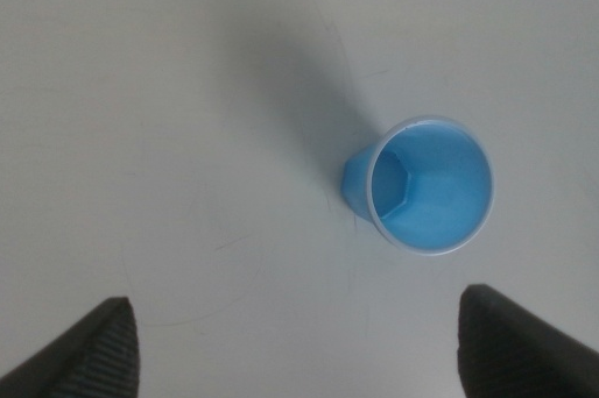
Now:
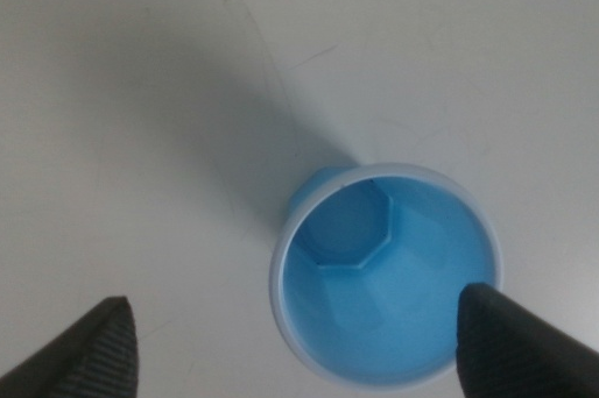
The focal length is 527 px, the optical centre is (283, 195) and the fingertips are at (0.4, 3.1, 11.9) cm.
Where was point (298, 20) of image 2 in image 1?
[369, 50]
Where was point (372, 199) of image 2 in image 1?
[398, 171]
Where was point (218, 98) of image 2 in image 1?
[311, 88]
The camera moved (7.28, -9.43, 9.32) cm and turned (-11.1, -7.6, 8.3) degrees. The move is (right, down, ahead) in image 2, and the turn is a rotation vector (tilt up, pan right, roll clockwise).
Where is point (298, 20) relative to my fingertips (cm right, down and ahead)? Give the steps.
In image 1: (369, 50)
Lens distortion: small
Without the rotation = (369, 50) rotated by (11.1, 7.6, -8.3) degrees = (420, -92)
Parallax in x = 420 - 298 = 122 px
Pixels from centre = 420 - 283 = 137 px
Depth = (focal length * move right - pixels from centre * move ahead) / parallax = (527 * 7.28 - 137 * 9.32) / 122 = (3836.56 - 1276.84) / 122 = 2559.72 / 122 = 21.0 cm
Right of the camera = (x - centre x) * depth / focal length = (298 - 283) * 21.0 / 527 = 0.6 cm
Down from the camera = (y - centre y) * depth / focal length = (20 - 195) * 21.0 / 527 = -7.0 cm
From the fingertips = (right, down, depth) - fingertips = (0.6, -7.0, 21.0) - (0.4, 3.1, 11.9) = (0.2, -10.1, 9.1) cm
Is that point where the fingertips would close? no
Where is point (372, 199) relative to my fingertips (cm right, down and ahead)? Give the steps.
In image 1: (398, 171)
Lens distortion: small
Without the rotation = (398, 171) rotated by (11.1, 7.6, -8.3) degrees = (466, 40)
Parallax in y = 40 - 199 = -159 px
Pixels from centre = 40 - 195 = -155 px
Depth = (focal length * move down - pixels from centre * move ahead) / parallax = (527 * (-9.43) - (-155) * 9.32) / (-159) = (-4969.61 - (-1444.6)) / (-159) = -3525.01 / (-159) = 22.2 cm
Right of the camera = (x - centre x) * depth / focal length = (372 - 283) * 22.2 / 527 = 3.7 cm
Down from the camera = (y - centre y) * depth / focal length = (199 - 195) * 22.2 / 527 = 0.2 cm
From the fingertips = (right, down, depth) - fingertips = (3.7, 0.2, 22.2) - (0.4, 3.1, 11.9) = (3.3, -2.9, 10.3) cm
Is that point where the fingertips would close? no
